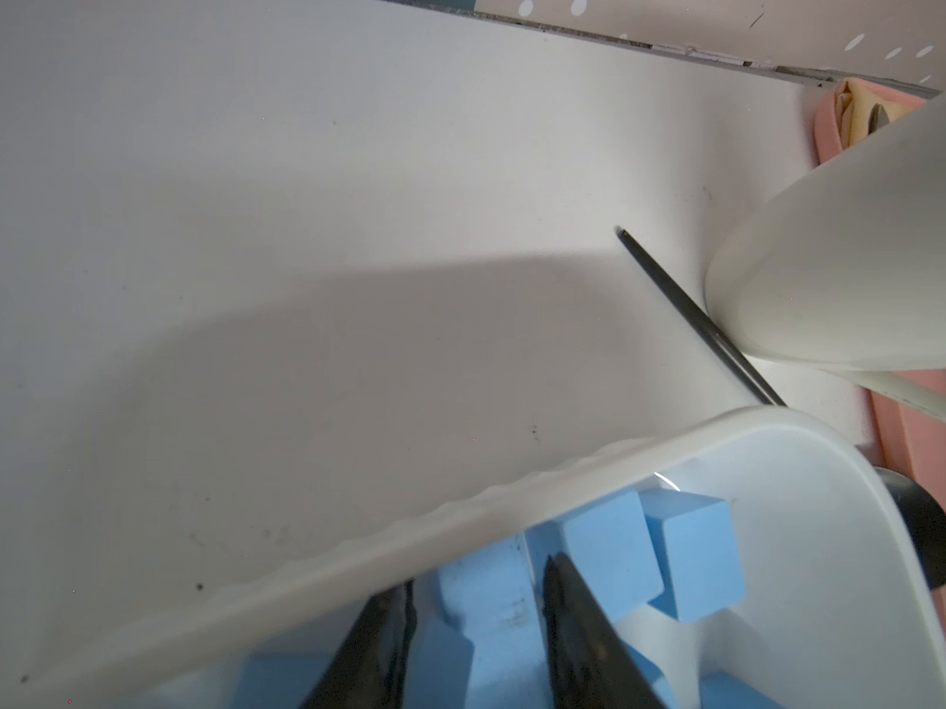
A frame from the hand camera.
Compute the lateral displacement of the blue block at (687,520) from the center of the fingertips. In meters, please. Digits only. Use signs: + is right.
+0.068
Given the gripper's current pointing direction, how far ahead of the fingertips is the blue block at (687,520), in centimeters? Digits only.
2.9
